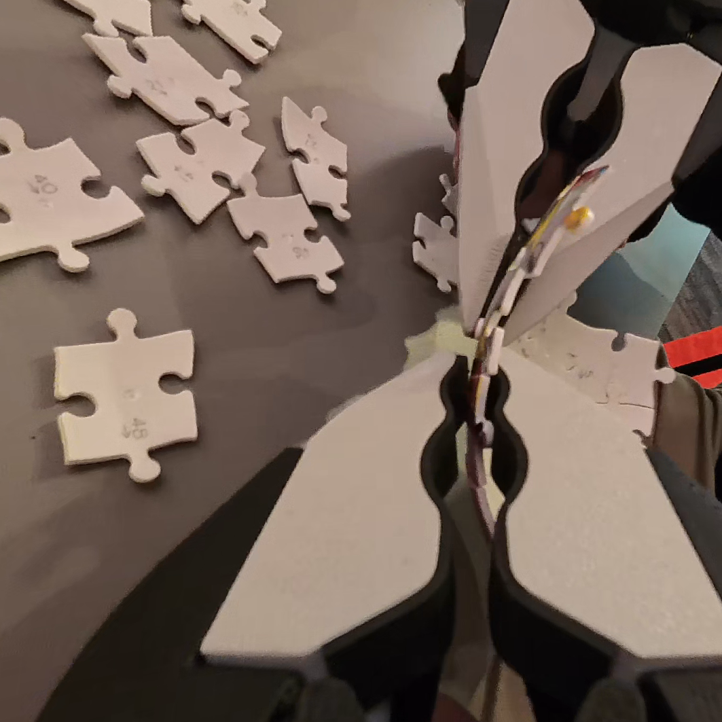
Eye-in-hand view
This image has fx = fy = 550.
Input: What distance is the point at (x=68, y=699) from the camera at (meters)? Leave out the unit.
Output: 0.064
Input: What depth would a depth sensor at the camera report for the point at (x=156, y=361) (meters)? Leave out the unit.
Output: 0.144
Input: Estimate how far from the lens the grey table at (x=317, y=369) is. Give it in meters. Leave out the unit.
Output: 0.170
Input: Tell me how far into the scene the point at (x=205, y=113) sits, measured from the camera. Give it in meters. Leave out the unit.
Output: 0.186
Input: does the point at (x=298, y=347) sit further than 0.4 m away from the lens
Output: no
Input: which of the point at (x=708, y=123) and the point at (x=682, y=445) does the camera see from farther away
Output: point at (x=682, y=445)
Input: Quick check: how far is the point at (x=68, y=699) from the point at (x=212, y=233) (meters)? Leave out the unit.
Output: 0.127
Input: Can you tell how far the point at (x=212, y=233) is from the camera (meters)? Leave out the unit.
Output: 0.169
